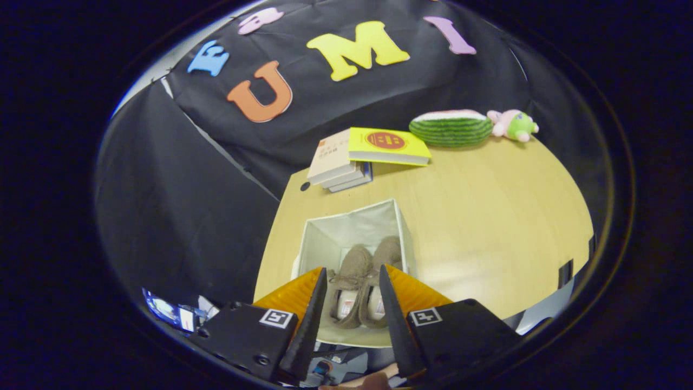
Query: Seen from the camera, which is farther off, the surface at <324, 103> or the surface at <481, 138>? Format: JSON
Result: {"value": "surface at <324, 103>"}
Query: Seen from the camera, which is farther off, the surface at <282, 187> or the surface at <233, 228>? Format: JSON
Result: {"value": "surface at <282, 187>"}
Query: Seen from the camera, which is farther off, the surface at <277, 193> or the surface at <208, 207>? Format: JSON
Result: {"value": "surface at <277, 193>"}
Query: What depth does the camera see the surface at <229, 142> at in meters? Format: JSON
Result: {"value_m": 0.822}
Query: How far would I have to move to get from the surface at <233, 228> to the surface at <277, 193> in a straight line in meters? Format: JSON
Result: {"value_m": 0.410}
Query: what's the real distance the surface at <324, 103> to the surface at <282, 187>
Report lengths in meters. Format: JSON
Result: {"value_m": 0.651}
Query: What is the distance between the surface at <208, 207> and the surface at <481, 138>, measured point to point in meters? Format: JSON
Result: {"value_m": 1.271}
